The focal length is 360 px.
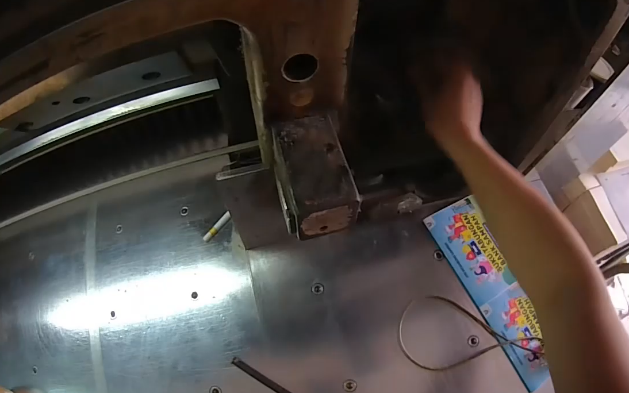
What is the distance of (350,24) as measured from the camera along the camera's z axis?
27.4 cm

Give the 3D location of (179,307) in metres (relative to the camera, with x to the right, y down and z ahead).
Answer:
(-0.189, 0.146, 0.447)

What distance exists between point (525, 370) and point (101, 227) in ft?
2.215

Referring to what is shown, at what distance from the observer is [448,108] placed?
397 mm

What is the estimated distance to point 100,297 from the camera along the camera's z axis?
44.8cm

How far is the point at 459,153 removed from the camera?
0.386 metres

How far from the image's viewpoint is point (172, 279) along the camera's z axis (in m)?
0.467

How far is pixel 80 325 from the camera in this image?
422 mm

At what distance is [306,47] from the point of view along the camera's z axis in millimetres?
287

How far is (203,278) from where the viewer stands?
0.469 meters

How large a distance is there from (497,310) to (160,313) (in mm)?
472

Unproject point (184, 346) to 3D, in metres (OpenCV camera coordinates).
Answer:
(-0.179, 0.192, 0.422)

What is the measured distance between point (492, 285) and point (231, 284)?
14.47 inches

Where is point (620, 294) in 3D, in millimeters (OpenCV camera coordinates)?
(1356, 420, 1113)

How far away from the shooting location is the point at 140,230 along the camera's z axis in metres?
0.502
